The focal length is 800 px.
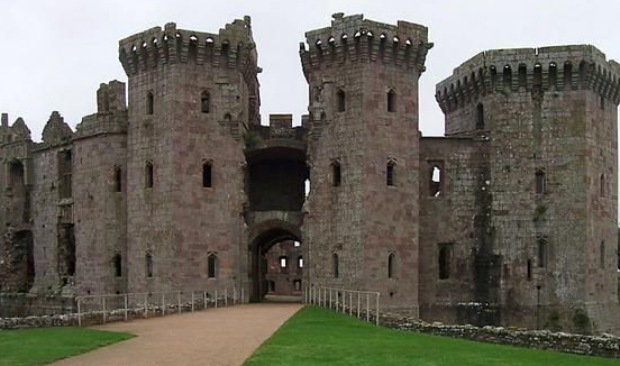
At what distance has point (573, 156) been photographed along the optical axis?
129 ft

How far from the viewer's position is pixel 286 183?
4567 cm

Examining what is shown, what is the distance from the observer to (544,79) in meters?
39.7

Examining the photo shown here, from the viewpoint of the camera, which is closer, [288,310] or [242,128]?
[288,310]

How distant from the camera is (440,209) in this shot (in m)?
40.9

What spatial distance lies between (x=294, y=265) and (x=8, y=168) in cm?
2873

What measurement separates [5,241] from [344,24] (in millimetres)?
27802

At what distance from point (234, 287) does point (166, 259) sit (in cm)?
363

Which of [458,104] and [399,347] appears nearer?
[399,347]

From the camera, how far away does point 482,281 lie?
132 feet

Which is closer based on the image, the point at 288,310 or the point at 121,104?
the point at 288,310

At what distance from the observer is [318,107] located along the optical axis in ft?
129

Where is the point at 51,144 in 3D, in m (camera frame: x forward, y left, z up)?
(48.35, 15.70, 2.35)

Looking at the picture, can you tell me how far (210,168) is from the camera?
131 ft

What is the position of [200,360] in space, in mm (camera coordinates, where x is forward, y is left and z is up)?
(18568, 2551, -4147)

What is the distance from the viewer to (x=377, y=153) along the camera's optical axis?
38128mm

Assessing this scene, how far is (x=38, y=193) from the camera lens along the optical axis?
1948 inches

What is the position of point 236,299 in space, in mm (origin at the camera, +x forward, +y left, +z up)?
(39239, 3624, -5727)

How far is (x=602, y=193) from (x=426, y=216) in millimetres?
9071

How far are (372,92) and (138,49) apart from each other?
39.8ft

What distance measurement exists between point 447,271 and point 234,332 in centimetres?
1879

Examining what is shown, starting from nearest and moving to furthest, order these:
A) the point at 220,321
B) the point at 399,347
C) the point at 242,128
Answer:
1. the point at 399,347
2. the point at 220,321
3. the point at 242,128

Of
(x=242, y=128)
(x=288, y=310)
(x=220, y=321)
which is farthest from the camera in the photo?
(x=242, y=128)
